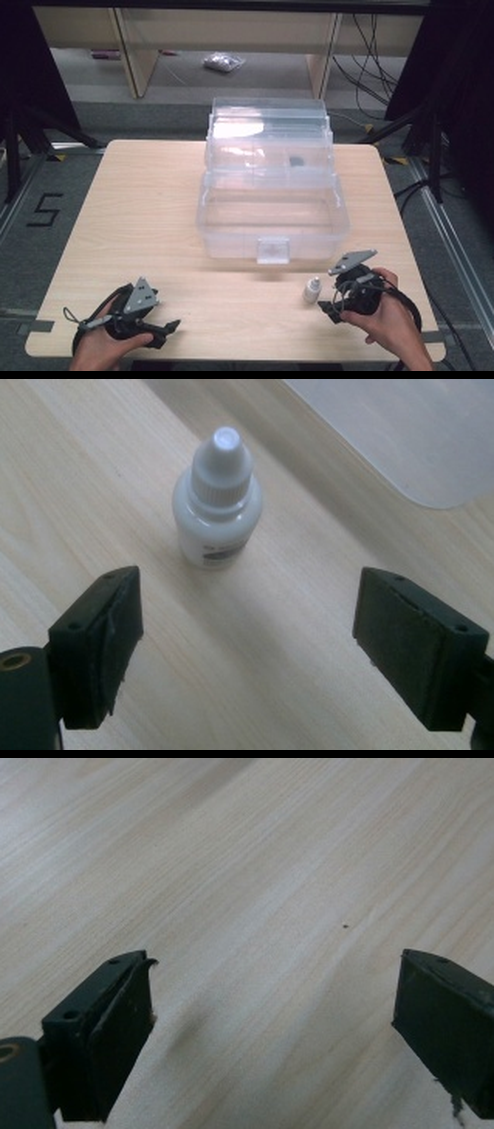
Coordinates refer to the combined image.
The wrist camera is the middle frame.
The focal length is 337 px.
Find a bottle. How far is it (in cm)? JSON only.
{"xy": [218, 498], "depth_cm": 9.5}
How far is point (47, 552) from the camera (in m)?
0.15
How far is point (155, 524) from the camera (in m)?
0.16
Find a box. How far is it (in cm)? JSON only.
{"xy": [430, 432], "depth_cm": 17.9}
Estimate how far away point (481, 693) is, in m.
0.07
